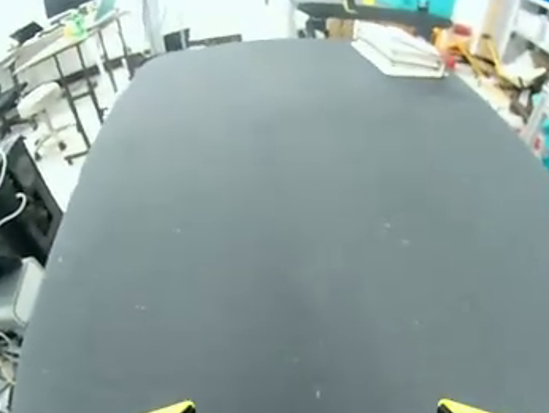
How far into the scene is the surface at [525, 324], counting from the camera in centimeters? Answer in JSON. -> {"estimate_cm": 23.1}
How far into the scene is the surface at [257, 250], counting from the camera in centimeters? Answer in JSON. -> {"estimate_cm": 30.1}
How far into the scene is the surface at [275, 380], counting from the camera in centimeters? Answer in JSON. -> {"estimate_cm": 21.5}
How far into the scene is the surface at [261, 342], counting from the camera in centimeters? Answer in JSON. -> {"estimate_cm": 23.7}
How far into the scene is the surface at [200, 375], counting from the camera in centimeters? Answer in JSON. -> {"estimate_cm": 21.9}
